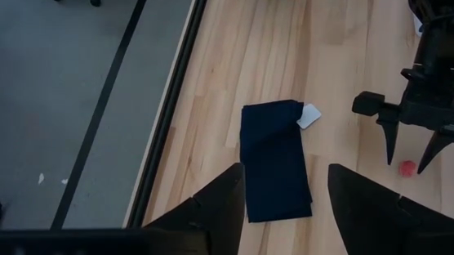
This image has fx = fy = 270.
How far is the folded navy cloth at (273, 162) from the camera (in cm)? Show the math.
Real size ≈ 21.5 cm
Endpoints: (268, 103), (279, 219)
Size in the image = √((279 − 268)² + (219 − 103)²) = 117 px
Depth = focal length × real size / size in the image = 270 × 21.5 / 117 = 49.6 cm
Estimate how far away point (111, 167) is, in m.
1.559
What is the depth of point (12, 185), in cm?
162.6
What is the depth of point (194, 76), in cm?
59.0
